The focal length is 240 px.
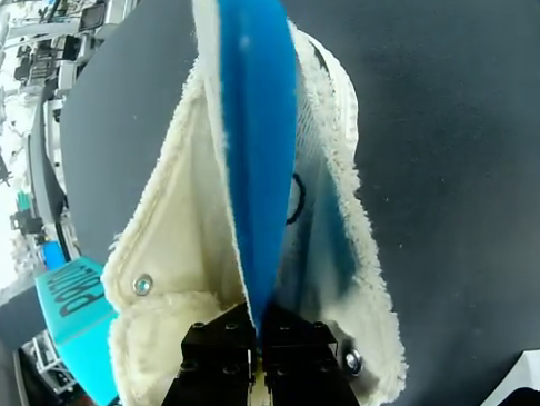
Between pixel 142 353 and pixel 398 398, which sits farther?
pixel 398 398

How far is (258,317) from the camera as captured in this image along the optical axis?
0.307ft

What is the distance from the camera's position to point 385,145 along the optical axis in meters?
0.109

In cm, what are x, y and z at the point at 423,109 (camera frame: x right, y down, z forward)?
(7.8, -4.9, 9.4)

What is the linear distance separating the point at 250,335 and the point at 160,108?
0.193 meters

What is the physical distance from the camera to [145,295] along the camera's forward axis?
8.3cm

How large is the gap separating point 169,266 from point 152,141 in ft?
0.481

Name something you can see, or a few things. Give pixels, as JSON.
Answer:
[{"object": "blue insole", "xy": [251, 114]}]

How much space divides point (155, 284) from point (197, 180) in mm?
51

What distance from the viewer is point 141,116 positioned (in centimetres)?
19.8

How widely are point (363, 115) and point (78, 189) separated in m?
0.498

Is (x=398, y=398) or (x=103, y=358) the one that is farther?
(x=103, y=358)

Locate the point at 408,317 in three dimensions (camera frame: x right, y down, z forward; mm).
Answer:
(90, 71, 118)

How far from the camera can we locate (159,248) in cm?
9.2

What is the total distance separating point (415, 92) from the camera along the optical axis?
94 mm

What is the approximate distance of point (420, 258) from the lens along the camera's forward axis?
0.361 ft

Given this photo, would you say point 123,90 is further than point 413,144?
Yes

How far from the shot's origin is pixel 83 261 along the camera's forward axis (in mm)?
399
